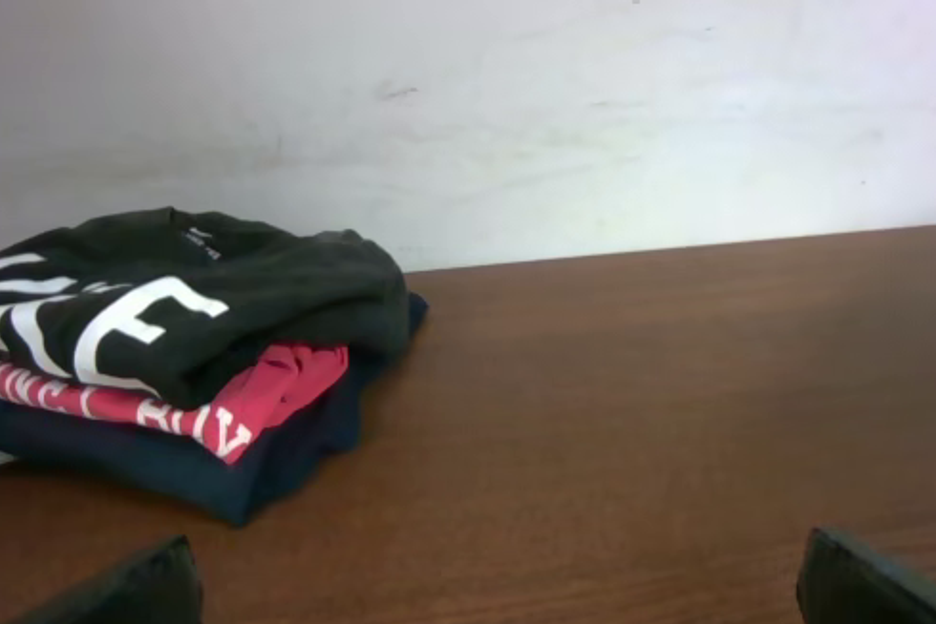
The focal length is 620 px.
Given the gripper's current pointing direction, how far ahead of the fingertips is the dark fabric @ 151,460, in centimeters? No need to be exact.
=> 20 cm.
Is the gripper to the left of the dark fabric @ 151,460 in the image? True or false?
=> False.
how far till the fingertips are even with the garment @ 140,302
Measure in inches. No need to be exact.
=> 9 in.
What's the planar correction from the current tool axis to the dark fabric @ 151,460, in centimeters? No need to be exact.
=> Left by 19 cm and down by 13 cm.
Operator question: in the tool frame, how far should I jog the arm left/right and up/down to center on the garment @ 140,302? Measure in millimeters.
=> Left by 186 mm and down by 47 mm.
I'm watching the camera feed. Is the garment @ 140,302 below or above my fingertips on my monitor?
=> Above.
